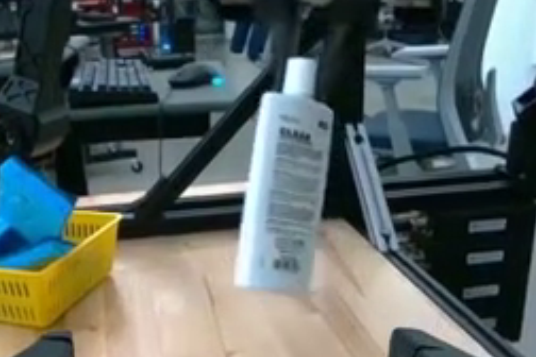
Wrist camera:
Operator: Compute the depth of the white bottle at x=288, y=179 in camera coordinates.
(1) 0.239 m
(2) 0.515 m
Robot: (2) 0.515 m
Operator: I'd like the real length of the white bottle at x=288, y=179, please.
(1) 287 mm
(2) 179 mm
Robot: (2) 179 mm
